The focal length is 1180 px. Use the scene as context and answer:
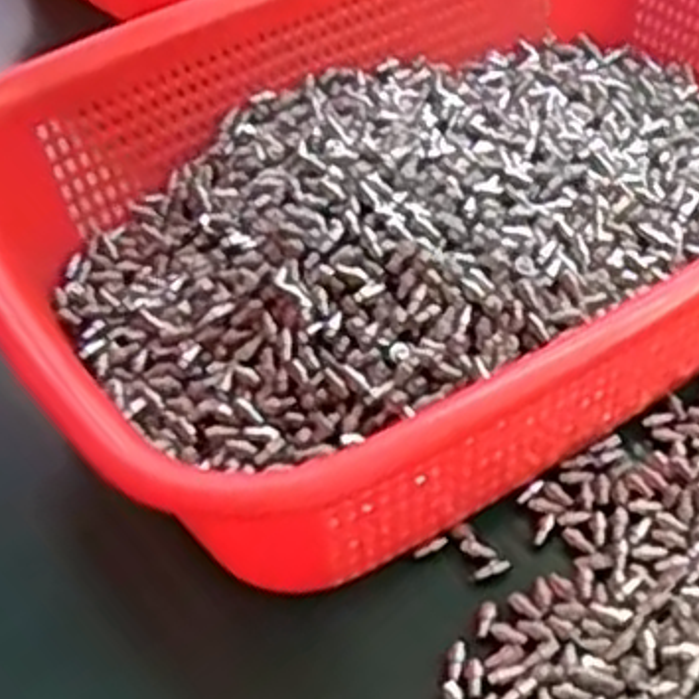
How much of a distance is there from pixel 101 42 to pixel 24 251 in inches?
2.86

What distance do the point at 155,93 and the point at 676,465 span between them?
0.701 ft

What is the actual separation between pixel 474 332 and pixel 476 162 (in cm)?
6.5

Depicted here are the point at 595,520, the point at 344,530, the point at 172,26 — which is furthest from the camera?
the point at 172,26

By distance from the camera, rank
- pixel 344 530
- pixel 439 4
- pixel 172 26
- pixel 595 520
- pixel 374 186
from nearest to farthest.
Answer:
pixel 344 530 → pixel 595 520 → pixel 374 186 → pixel 172 26 → pixel 439 4

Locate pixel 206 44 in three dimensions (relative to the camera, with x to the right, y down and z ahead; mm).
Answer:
(-49, -105, 413)

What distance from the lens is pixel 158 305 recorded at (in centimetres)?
38.8

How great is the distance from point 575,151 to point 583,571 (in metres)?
0.15

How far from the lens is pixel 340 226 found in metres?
0.36

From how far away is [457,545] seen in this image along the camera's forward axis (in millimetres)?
332

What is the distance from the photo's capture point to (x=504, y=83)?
0.45 metres

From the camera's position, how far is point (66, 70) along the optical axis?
0.39 meters

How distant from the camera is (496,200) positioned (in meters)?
0.37

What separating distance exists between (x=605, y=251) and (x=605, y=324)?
8.7 centimetres

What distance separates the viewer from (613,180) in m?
0.39

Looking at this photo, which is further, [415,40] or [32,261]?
[415,40]

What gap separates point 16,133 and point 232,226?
0.07 m

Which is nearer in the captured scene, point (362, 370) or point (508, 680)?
point (508, 680)

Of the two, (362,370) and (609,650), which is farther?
(362,370)

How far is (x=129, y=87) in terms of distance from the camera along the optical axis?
1.331 ft

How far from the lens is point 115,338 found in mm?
389

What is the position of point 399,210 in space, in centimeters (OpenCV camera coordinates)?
(1.6, -4.2, 36.0)

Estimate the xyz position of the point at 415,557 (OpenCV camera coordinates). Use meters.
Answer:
(0.019, 0.058, 0.331)
